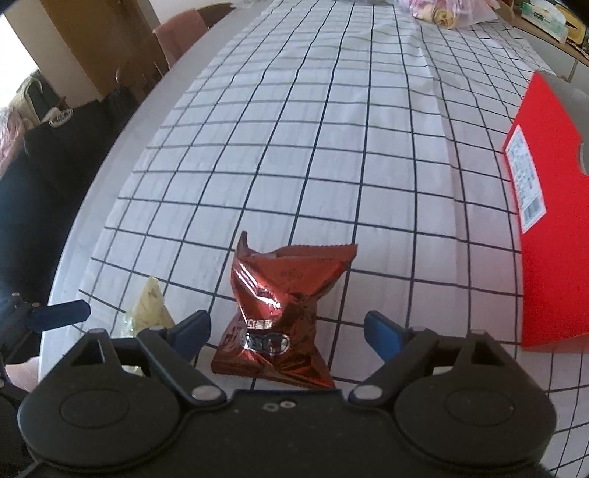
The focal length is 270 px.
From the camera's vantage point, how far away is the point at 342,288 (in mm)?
189

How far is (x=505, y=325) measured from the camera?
0.152 meters

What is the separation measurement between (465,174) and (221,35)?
21.68 inches

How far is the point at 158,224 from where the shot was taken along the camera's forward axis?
9.60 inches

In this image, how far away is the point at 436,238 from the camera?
19.0 cm

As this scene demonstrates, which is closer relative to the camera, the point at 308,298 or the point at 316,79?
the point at 308,298

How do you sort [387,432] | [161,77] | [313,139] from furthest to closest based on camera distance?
[161,77]
[313,139]
[387,432]

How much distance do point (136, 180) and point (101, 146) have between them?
41.8 centimetres

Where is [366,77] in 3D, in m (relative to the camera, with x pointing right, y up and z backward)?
(0.095, 0.216, -0.285)

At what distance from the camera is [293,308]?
131 millimetres

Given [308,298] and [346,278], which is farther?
[346,278]

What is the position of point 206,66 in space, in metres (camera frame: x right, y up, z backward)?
(-0.142, 0.312, -0.373)

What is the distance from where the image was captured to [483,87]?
25.7 cm

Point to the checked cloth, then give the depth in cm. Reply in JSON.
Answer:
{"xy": [331, 128], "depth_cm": 25.5}

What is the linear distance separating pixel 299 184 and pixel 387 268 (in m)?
0.103

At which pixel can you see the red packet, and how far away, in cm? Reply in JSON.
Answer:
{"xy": [283, 316], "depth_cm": 13.1}

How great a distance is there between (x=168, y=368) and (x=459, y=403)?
2.88 inches

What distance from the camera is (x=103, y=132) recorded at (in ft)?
1.721

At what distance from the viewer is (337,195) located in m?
0.221
